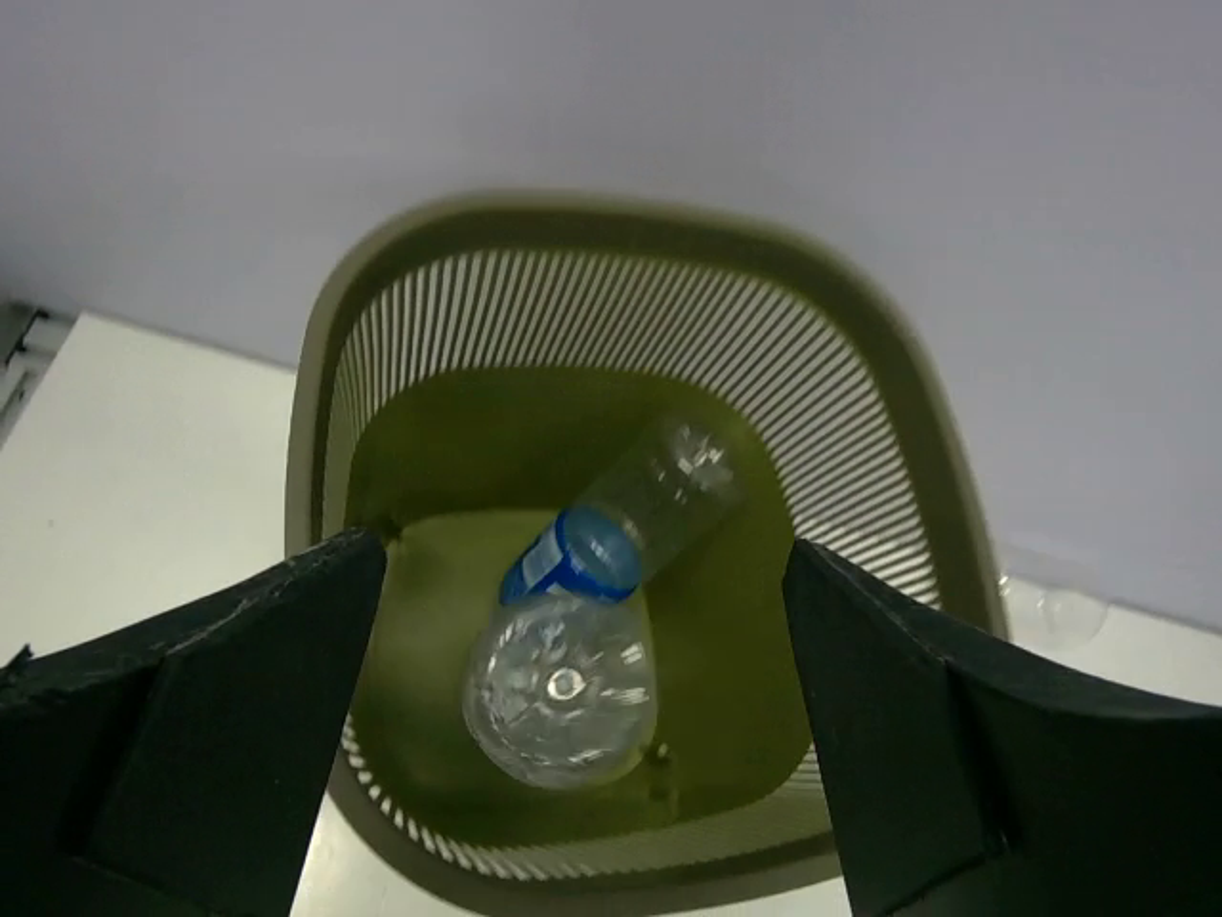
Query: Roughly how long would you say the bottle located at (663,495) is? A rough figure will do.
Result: 13 cm
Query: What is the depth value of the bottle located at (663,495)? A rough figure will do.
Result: 41 cm
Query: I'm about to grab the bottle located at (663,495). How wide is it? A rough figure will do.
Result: 6 cm
